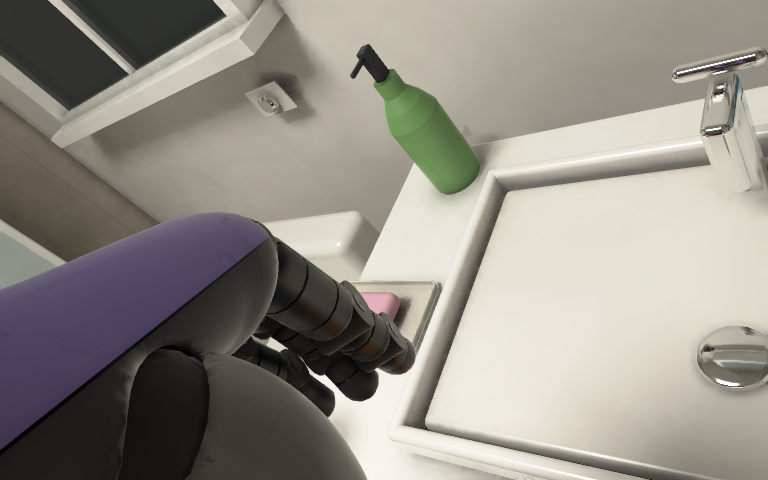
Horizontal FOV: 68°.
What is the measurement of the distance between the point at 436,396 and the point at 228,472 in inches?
20.48

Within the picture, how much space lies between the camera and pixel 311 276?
0.794 ft

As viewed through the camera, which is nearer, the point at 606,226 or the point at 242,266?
the point at 242,266

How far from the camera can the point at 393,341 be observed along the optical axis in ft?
1.017

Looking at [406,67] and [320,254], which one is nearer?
[406,67]

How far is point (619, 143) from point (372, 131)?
0.721m

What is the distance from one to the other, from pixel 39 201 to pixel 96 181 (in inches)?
8.60

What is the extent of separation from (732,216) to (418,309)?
14.57 inches

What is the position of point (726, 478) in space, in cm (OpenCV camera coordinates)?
(24.8, 17.3, 41.5)

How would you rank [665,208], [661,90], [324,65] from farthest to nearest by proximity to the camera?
[324,65] → [661,90] → [665,208]

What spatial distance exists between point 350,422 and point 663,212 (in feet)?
1.409

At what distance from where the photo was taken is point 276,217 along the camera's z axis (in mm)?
1933

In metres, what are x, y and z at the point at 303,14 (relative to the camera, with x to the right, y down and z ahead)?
(-0.159, -0.446, 1.129)

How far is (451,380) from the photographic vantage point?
2.023 feet

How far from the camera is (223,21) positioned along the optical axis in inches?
44.98

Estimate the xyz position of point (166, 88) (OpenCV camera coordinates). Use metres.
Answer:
(-0.493, -0.343, 1.295)

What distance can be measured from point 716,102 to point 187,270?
0.463m

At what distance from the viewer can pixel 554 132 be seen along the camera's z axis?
2.655 ft

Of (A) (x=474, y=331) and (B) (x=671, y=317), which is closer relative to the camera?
(B) (x=671, y=317)

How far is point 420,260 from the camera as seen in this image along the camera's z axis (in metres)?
0.812

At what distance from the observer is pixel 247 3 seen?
1101mm

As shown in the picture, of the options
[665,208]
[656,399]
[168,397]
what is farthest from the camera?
[665,208]

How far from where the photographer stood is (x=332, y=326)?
0.263m
